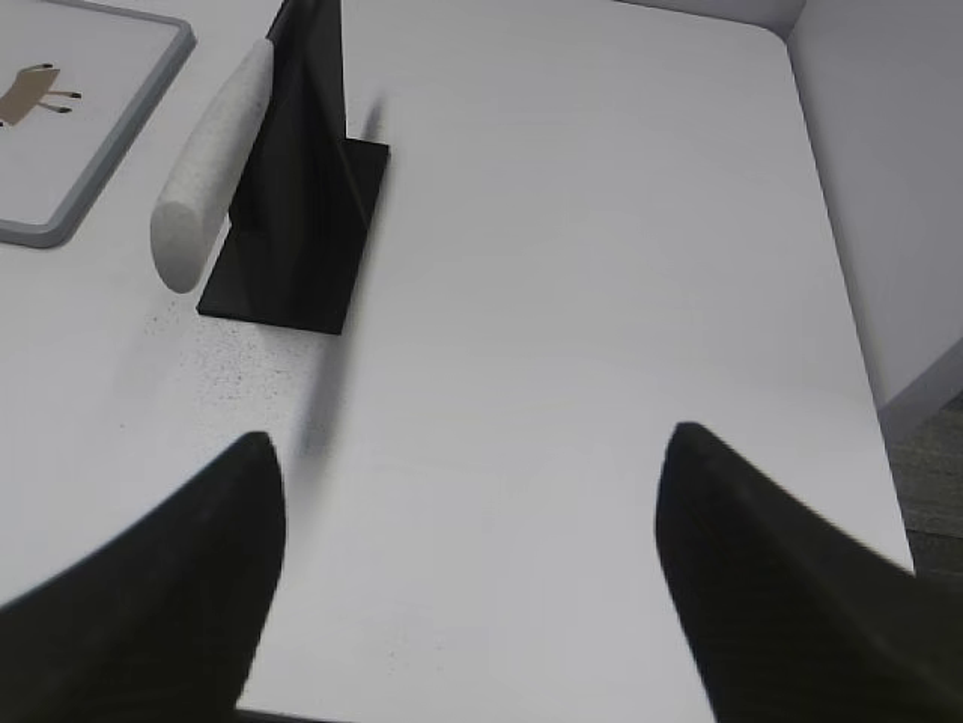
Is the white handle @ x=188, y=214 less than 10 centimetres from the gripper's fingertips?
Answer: no
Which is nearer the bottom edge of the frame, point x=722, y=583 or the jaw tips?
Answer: point x=722, y=583
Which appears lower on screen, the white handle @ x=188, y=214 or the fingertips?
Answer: the fingertips
